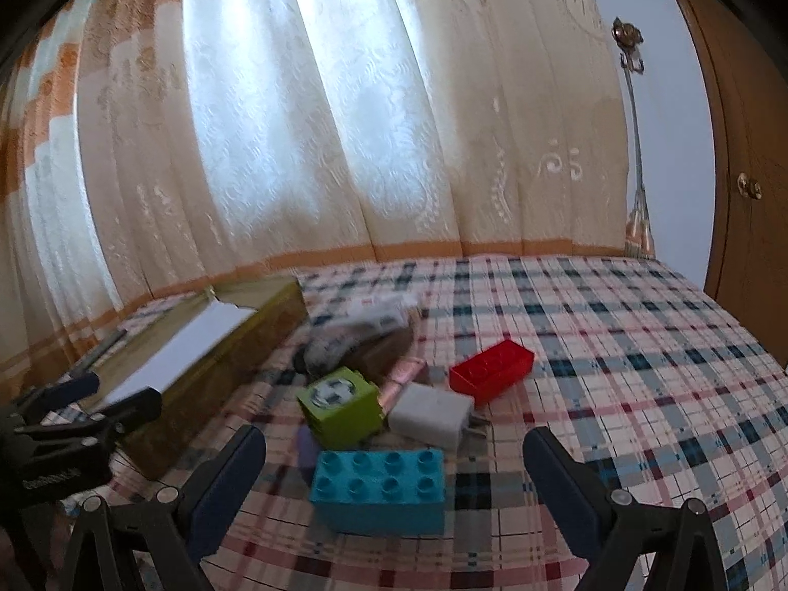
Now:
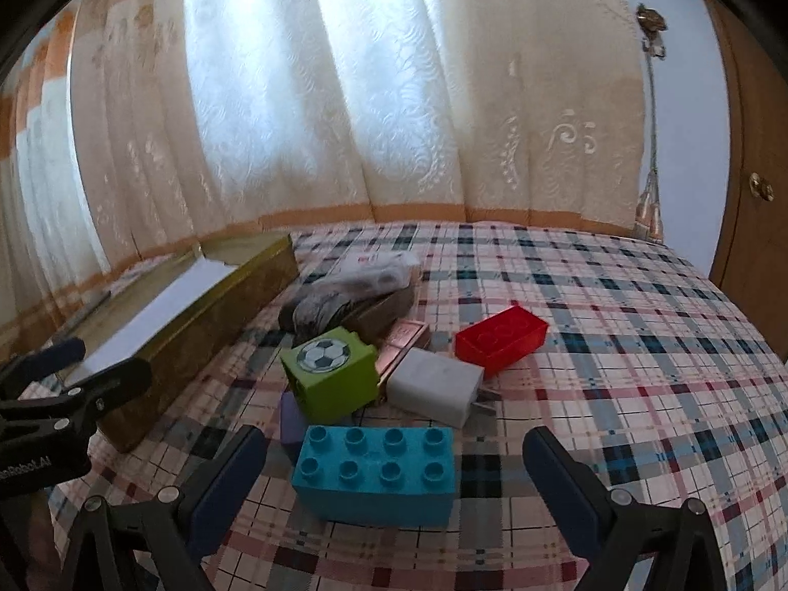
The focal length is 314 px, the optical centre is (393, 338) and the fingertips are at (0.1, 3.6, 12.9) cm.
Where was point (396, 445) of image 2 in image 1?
[395, 465]
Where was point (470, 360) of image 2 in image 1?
[463, 391]
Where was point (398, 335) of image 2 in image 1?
[398, 372]
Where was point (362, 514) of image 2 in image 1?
[368, 524]
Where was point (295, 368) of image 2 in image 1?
[309, 404]
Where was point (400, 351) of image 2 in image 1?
[401, 386]
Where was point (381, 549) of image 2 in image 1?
[386, 555]
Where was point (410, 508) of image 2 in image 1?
[408, 517]
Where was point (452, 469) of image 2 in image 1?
[442, 484]
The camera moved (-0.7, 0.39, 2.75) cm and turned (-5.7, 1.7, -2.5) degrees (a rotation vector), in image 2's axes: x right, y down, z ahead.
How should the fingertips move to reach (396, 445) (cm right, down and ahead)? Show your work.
Same point in image 1: (395, 465)
Lens distortion: small
Corrected for the turn = (395, 465) rotated by (5.7, -1.7, 2.5) degrees = (381, 430)
Disparity in x = 381 - 396 = -15 px
Pixels from centre = 381 - 393 = -12 px
Depth = (focal length * move right - pixels from centre * move ahead) / disparity = (314 * (-0.7) - (-12) * 2.75) / (-15) = (-219.8 - (-33)) / (-15) = -186.8 / (-15) = 12.5 cm
Right of the camera = (x - centre x) * depth / focal length = (396 - 393) * 12.5 / 314 = 0.1 cm
Down from the camera = (y - centre y) * depth / focal length = (445 - 338) * 12.5 / 314 = 4.3 cm
Offset = (right, down, depth) - fingertips = (0.1, 4.3, 12.5) - (0.1, 3.6, 12.9) = (0.0, 0.7, -0.4) cm
Between the fingers? yes
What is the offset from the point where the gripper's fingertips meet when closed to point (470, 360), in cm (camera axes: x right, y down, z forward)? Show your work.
Same point in image 1: (463, 391)
Lens distortion: small
Corrected for the turn = (463, 391) rotated by (5.7, -1.7, 2.5) degrees = (451, 362)
Disparity in x = 451 - 470 = -19 px
Pixels from centre = 451 - 393 = 58 px
Depth = (focal length * move right - pixels from centre * move ahead) / disparity = (314 * (-0.7) - 58 * 2.75) / (-19) = (-219.8 - 159.5) / (-19) = -379.3 / (-19) = 20.0 cm
Right of the camera = (x - centre x) * depth / focal length = (470 - 393) * 20.0 / 314 = 4.9 cm
Down from the camera = (y - centre y) * depth / focal length = (360 - 338) * 20.0 / 314 = 1.4 cm
Offset = (right, down, depth) - fingertips = (4.9, 1.4, 20.0) - (0.1, 3.6, 12.9) = (4.8, -2.2, 7.1) cm
Between the fingers? no
